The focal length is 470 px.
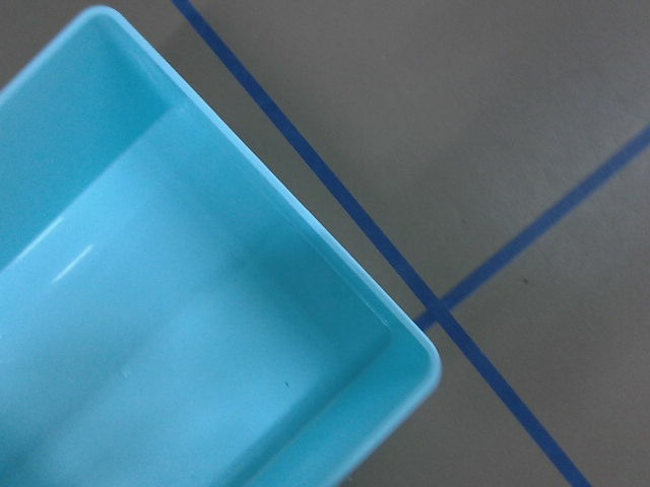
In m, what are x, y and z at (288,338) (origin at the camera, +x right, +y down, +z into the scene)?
(-0.025, 0.066, 0.319)

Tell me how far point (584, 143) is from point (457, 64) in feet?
0.331

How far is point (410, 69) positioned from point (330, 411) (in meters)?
0.240

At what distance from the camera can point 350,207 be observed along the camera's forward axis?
0.323 metres

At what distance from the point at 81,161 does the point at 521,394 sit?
331 millimetres

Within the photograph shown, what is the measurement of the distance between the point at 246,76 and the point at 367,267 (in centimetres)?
16.1

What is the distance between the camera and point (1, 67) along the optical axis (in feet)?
1.146

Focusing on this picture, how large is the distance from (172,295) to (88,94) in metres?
0.138

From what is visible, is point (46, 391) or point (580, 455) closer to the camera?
point (580, 455)

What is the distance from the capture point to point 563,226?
314 millimetres

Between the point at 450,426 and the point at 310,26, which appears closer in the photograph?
the point at 450,426

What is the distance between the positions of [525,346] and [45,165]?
12.97 inches

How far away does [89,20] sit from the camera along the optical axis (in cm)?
23.9

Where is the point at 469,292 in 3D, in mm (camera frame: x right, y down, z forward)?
(97, 34, 315)

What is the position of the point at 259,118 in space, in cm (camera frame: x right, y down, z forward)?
(-4.6, -8.8, 33.2)

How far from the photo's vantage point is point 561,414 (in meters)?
0.307

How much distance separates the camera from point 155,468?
317mm

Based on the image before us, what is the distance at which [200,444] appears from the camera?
31.7cm

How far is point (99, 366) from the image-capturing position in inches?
12.77

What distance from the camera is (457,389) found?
0.311 meters
